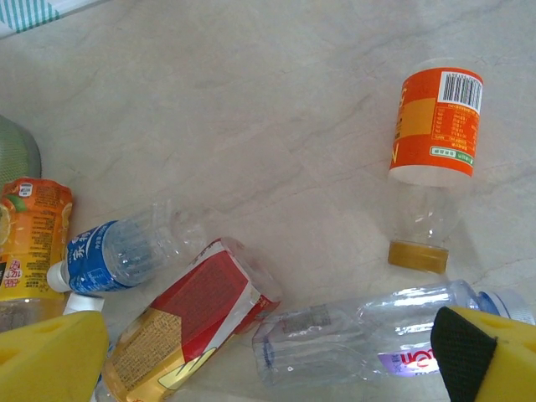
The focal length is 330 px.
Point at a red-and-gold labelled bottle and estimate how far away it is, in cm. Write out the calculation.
Position in the image: (188, 318)
Endpoints: (153, 302), (205, 362)
Apparent span = sqrt((205 - 153)^2 + (362 - 302)^2) = 79 px
True span ≈ 6.0 cm
Depth = focal length * true span / apparent span = 330 * 6.0 / 79 = 25.1 cm
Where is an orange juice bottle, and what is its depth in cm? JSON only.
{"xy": [29, 226], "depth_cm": 32.2}
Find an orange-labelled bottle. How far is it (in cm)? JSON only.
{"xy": [435, 126], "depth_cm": 23.2}
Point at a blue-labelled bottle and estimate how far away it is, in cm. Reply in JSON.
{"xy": [113, 251], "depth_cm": 27.5}
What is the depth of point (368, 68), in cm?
32.6
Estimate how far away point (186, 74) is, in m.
0.389
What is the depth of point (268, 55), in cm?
36.3
